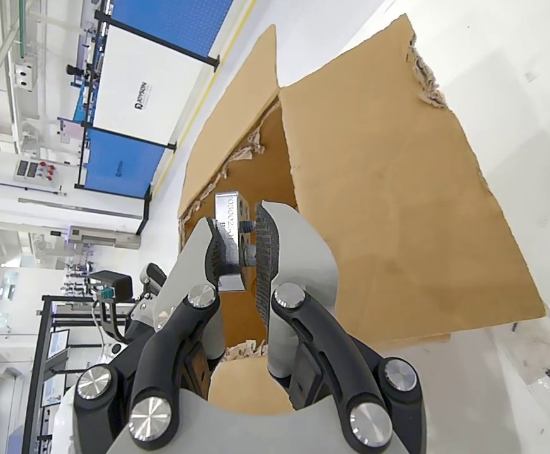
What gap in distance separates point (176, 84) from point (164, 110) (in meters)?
0.396

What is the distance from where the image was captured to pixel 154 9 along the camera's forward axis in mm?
2509

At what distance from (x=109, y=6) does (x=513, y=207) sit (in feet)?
10.775

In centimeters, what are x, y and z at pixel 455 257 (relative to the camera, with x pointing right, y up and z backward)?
(10.3, -1.9, -17.3)

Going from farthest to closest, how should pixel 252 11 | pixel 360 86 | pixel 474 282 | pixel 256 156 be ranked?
pixel 252 11 → pixel 256 156 → pixel 360 86 → pixel 474 282

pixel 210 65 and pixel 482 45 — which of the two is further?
pixel 210 65

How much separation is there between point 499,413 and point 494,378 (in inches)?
1.10

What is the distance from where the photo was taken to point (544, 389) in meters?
0.217

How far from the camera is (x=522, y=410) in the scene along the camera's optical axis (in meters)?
0.228

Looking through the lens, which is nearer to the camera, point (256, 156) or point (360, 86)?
point (360, 86)

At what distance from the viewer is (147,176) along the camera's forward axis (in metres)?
4.563

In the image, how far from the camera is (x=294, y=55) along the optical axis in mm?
1871

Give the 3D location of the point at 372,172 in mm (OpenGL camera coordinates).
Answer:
(66, 37, -214)

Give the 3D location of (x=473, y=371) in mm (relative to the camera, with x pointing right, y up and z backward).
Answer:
(174, -129, -264)

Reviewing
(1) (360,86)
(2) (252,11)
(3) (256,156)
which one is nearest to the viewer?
(1) (360,86)

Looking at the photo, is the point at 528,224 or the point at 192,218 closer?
the point at 528,224

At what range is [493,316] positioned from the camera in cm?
15.8

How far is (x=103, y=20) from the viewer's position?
2.515 m

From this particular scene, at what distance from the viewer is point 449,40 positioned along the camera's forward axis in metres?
0.316

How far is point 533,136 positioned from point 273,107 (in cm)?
23.5

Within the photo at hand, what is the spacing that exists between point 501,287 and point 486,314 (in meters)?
0.017

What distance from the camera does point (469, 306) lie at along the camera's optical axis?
0.165 metres

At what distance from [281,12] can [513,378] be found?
97.60 inches
